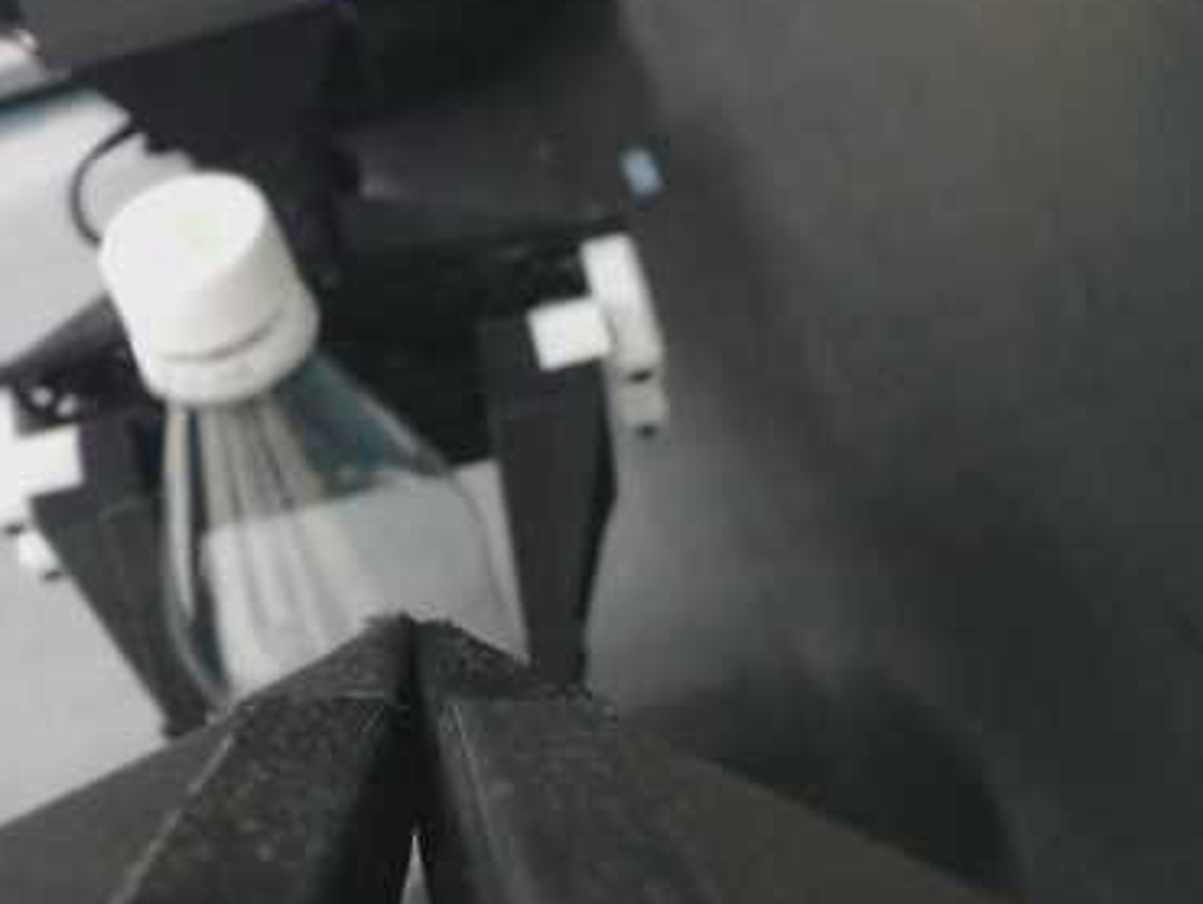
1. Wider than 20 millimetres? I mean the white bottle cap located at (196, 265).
Yep.
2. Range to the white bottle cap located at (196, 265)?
36.5 centimetres.
